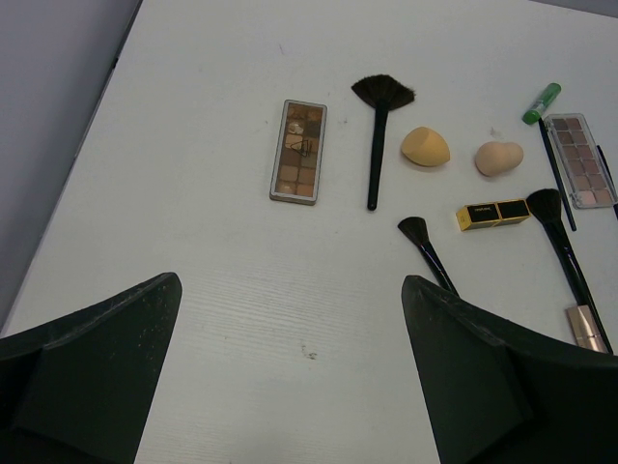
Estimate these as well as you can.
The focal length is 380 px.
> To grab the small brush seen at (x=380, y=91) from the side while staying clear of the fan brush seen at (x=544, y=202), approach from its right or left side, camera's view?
left
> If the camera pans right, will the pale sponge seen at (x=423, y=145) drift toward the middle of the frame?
yes
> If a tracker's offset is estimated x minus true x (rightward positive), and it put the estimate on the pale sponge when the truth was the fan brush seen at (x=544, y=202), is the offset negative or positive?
negative
